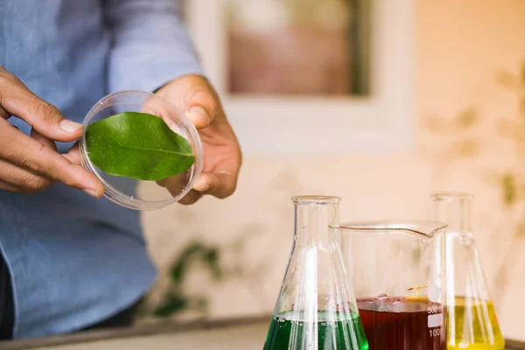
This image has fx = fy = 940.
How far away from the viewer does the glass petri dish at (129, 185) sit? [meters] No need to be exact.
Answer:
0.73 meters
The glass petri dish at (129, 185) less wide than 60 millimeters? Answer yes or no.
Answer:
no
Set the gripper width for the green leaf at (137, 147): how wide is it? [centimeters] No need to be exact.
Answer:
5 centimeters
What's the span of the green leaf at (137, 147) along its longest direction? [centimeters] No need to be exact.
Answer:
8 centimeters
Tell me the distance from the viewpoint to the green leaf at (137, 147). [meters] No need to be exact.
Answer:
0.70 meters
